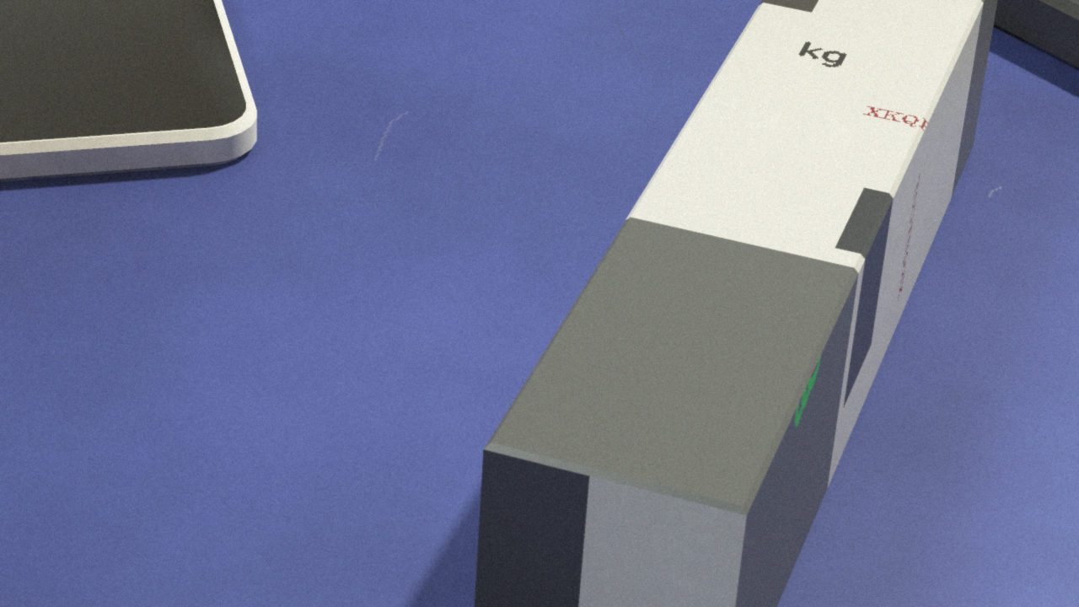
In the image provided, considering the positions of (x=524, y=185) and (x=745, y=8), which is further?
(x=745, y=8)

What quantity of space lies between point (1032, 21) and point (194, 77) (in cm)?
17.6

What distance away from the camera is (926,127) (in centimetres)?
45.2

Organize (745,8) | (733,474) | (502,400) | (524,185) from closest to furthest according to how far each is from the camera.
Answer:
(733,474)
(502,400)
(524,185)
(745,8)

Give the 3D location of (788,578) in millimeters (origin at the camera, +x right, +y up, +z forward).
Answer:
(38, -42, 414)

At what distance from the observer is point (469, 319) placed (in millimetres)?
471

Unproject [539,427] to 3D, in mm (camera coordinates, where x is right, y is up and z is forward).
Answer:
(0, -17, 372)

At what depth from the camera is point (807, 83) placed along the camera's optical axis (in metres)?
0.46

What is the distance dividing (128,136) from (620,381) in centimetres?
15.3

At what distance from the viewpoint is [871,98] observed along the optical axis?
457 mm

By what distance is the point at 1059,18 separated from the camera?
558 millimetres

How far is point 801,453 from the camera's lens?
396mm

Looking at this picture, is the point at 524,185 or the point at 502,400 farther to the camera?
the point at 524,185

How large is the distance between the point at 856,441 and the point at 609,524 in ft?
0.30

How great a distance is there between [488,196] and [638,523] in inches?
5.89

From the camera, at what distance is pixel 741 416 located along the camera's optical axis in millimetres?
377

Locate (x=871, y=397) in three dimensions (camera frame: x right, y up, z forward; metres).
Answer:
(0.056, -0.016, 0.458)

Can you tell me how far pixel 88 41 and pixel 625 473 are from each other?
207 mm

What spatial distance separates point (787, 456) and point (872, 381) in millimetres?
79

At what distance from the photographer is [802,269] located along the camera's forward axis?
0.41 m

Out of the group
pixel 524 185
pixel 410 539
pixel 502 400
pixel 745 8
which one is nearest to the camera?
pixel 410 539

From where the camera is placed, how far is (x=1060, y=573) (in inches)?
16.57

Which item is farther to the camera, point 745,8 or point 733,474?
point 745,8
